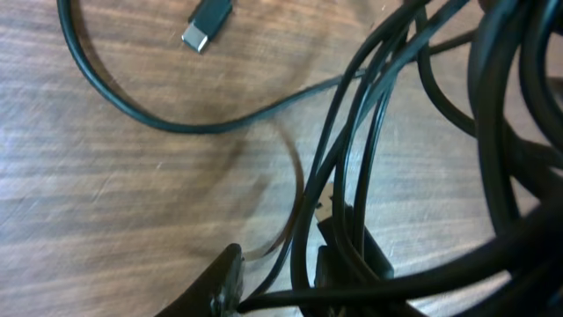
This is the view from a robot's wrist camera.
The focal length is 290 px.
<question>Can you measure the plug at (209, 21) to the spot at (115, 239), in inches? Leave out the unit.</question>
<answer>3.4</answer>
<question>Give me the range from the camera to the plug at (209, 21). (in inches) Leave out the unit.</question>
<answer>4.2</answer>
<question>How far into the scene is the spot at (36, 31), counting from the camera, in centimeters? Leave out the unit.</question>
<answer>8.8</answer>
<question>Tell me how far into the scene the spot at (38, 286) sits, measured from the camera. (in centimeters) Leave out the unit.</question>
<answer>8.9</answer>
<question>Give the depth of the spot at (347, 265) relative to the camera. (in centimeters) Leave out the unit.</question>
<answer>8.2</answer>
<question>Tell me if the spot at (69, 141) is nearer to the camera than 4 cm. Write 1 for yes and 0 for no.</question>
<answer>0</answer>
